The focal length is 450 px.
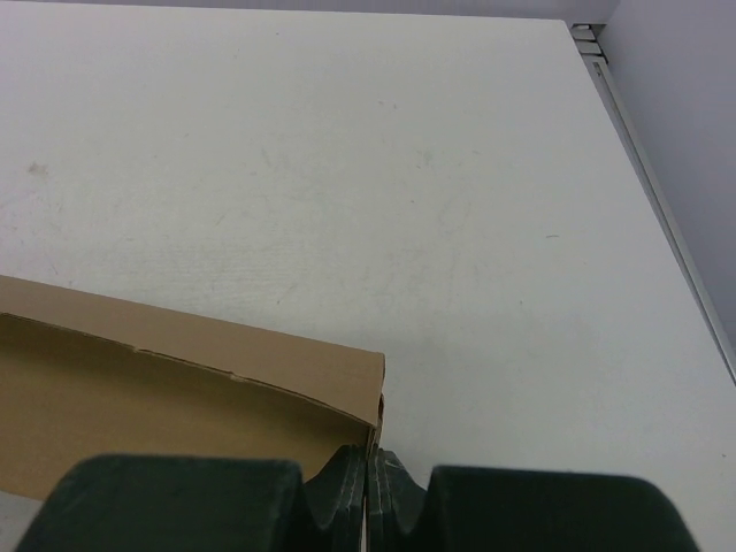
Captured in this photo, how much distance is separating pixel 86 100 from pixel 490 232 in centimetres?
42.2

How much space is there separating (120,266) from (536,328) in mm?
358

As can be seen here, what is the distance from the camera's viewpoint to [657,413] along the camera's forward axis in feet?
1.216

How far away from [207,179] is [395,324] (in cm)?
22.1

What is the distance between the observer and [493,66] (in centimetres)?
54.3

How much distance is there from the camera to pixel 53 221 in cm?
38.6

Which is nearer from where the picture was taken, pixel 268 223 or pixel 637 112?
pixel 268 223

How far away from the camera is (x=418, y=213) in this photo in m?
0.434

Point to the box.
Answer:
[174, 386]

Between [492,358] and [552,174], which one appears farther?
[552,174]

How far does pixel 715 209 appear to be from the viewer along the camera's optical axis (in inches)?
18.30

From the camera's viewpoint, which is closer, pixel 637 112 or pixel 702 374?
pixel 702 374

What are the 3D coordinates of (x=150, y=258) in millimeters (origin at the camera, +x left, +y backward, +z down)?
(182, -381, -14)

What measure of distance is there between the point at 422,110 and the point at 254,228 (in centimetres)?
23.1

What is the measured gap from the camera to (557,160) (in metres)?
0.486

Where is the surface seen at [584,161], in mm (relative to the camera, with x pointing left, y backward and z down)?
(-239, -491, -123)

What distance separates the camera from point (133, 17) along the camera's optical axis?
51.0 cm

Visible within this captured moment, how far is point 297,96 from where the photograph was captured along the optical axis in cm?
48.4

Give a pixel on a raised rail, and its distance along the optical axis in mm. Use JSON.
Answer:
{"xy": [644, 174], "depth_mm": 516}
